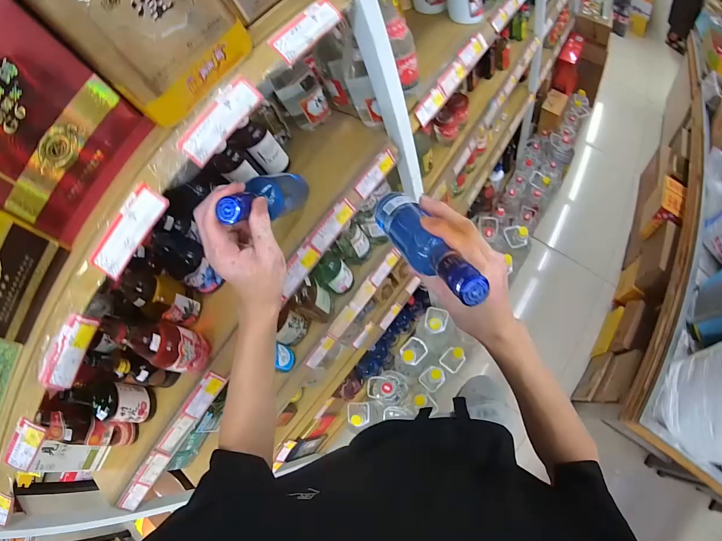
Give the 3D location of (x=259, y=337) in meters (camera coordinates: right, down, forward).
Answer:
(-0.122, 0.080, 0.421)

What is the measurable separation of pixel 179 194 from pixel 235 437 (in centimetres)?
36.8

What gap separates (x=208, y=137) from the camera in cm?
30.2

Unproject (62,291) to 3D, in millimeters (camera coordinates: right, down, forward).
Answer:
(-282, 16, 257)

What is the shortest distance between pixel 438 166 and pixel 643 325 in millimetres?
1036

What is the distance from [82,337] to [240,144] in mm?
385

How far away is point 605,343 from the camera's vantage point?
1.35 m

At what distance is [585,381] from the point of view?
4.503 feet

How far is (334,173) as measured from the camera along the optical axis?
59.4 centimetres

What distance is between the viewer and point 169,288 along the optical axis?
49.3cm

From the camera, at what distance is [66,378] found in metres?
0.27

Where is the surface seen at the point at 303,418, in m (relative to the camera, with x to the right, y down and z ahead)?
(-0.176, 0.468, 1.066)

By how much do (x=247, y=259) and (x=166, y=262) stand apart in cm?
22.1

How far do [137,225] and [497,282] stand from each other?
1.178 ft

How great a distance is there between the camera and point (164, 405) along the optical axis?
0.51 metres

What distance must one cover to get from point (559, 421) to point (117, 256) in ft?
1.72

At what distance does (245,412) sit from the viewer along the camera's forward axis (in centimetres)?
42.5

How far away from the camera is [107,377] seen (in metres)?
0.44
